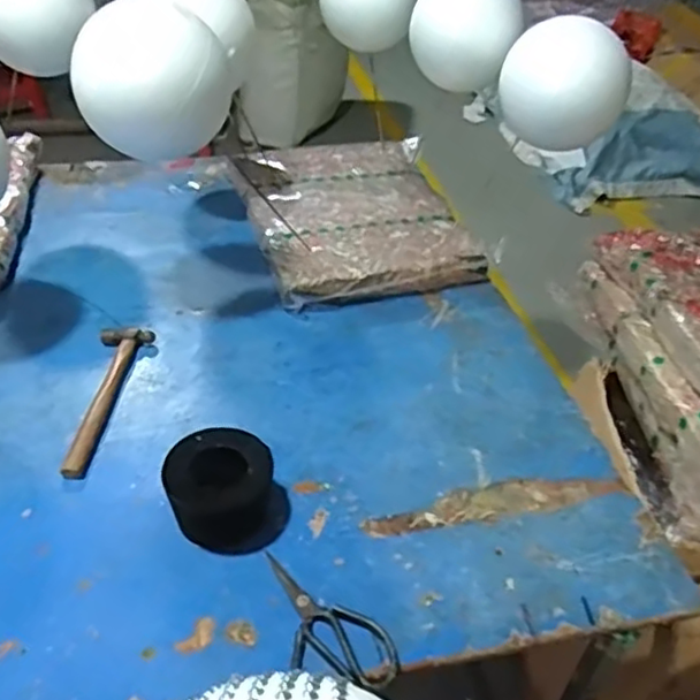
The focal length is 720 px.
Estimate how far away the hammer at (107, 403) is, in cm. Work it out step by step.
Opposite edges: (140, 328), (63, 477)
True span parallel to the image plane ~ 22.3 cm
Apparent span = sqrt((140 - 63)**2 + (477 - 328)**2) = 168 px
Distance = focal length * true span / apparent span = 720 * 22.3 / 168 = 95.6 cm
